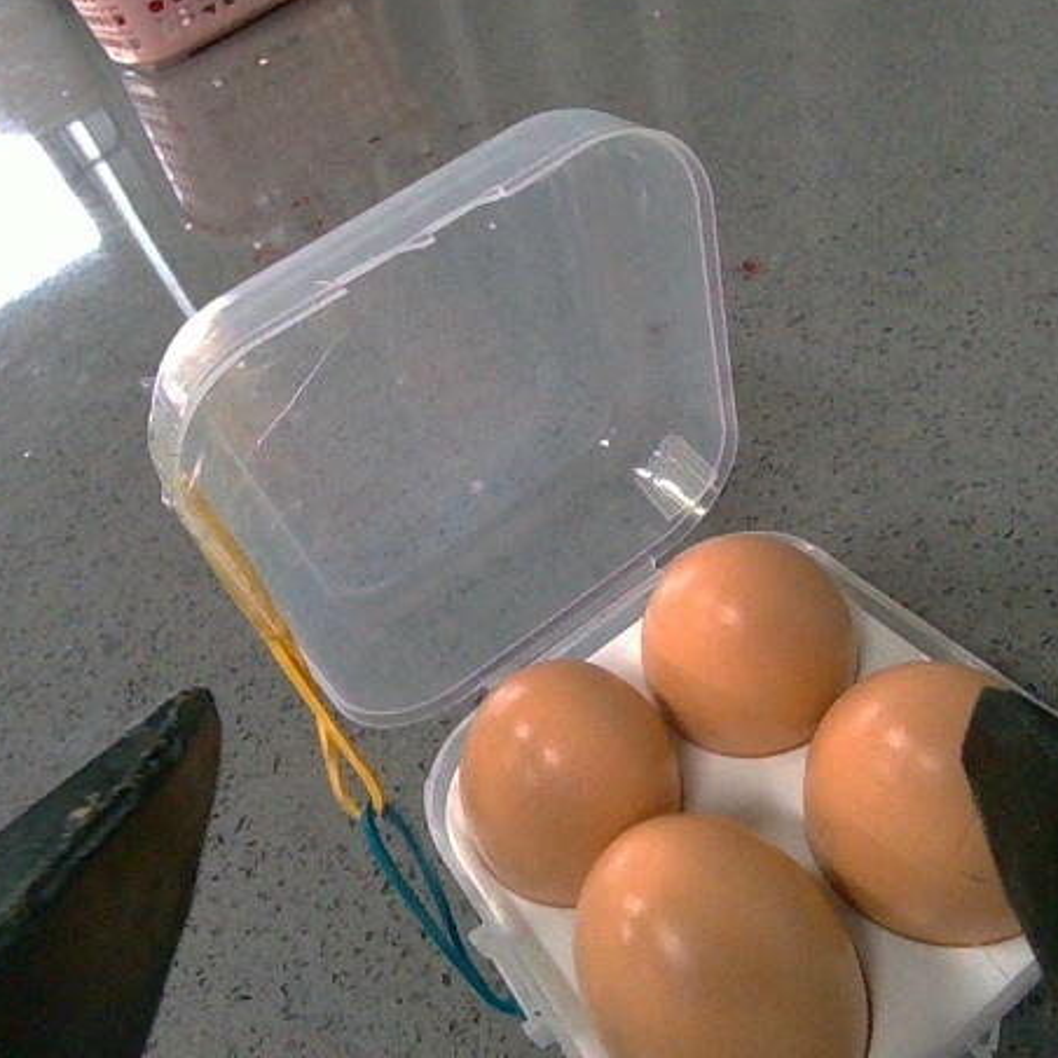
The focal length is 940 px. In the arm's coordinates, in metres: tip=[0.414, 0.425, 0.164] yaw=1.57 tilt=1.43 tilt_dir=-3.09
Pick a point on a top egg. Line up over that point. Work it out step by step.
Top egg: pixel (747, 626)
Going straight down, the gripper lands at: (671, 945)
Offset right in the image ≈ 0.022 m
Offset up in the image ≈ 0.057 m
Image right, in the arm's axes = (cos(yaw), sin(yaw)) = (cos(1.57), sin(1.57)) = (0.001, 1.000)
Image up, in the arm's axes = (-sin(yaw), cos(yaw)) = (-1.000, 0.001)
Move = offset right × image right + offset up × image up = 0.022 × (0.001, 1.000) + 0.057 × (-1.000, 0.001) = (-0.057, 0.022) m
Target = tip + move = (0.414, 0.425) + (-0.057, 0.022) = (0.357, 0.447) m
Length of the move = √((-0.057)² + 0.022²) = 0.061 m
Lined up to begin with (within 0.02 m)? 0.061 ≥ 0.02, so no
